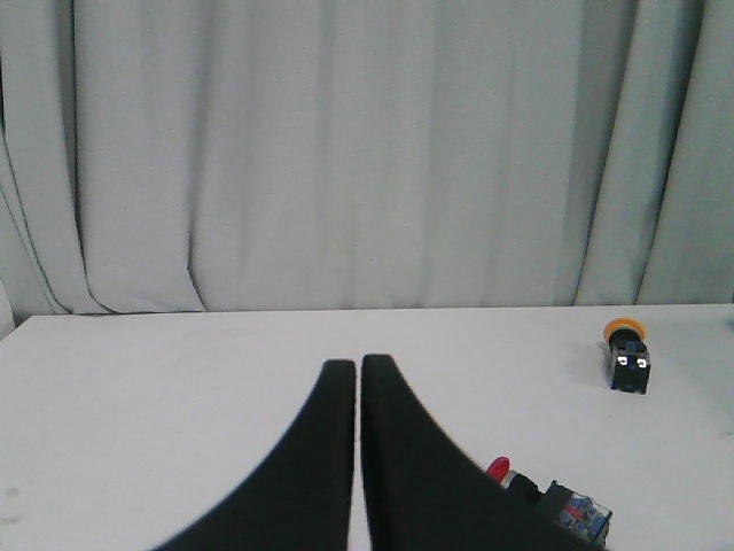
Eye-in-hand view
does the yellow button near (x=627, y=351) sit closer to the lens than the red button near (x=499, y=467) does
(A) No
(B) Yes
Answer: A
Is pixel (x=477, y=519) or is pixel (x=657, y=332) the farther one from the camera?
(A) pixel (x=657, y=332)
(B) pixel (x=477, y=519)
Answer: A
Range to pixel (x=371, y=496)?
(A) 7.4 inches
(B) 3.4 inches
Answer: B
